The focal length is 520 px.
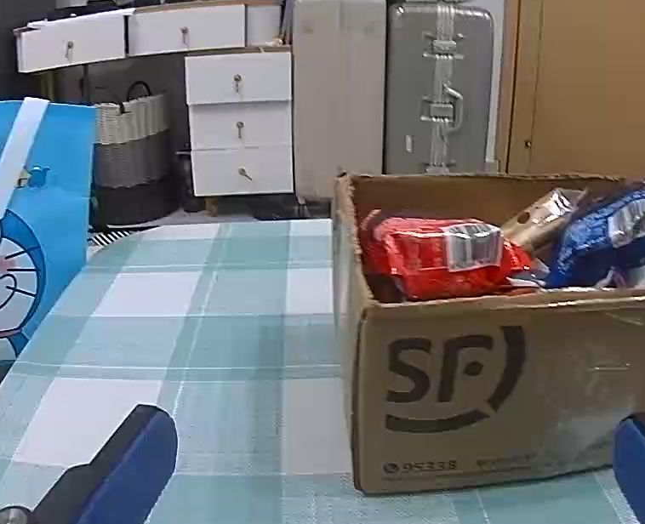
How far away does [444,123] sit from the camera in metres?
2.102

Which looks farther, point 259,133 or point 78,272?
point 259,133

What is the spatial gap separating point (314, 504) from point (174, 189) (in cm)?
240.9

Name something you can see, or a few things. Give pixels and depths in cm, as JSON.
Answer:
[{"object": "red packet", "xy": [441, 246], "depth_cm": 28.4}, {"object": "gold wrapper", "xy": [546, 213], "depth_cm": 35.9}, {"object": "blue packet", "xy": [611, 227], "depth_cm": 28.7}, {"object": "checked tablecloth", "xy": [255, 340], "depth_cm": 46.3}, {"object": "cardboard box", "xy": [546, 384], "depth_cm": 25.5}]

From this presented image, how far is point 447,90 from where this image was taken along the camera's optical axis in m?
2.056

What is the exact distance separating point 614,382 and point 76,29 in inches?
88.31

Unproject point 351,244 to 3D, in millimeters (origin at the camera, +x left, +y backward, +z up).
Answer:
(-17, -300, 10)

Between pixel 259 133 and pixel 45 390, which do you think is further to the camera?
pixel 259 133

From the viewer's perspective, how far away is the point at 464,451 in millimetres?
279

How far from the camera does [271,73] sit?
2158 mm

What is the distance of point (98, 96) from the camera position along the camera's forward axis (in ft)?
7.642

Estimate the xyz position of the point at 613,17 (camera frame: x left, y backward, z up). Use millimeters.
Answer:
(-1654, -2472, 1448)

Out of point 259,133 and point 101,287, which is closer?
point 101,287

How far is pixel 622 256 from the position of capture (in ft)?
0.939

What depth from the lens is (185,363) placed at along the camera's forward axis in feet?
1.421

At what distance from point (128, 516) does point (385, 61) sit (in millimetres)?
2219

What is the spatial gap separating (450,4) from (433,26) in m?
0.168

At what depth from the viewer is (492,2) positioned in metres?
2.445
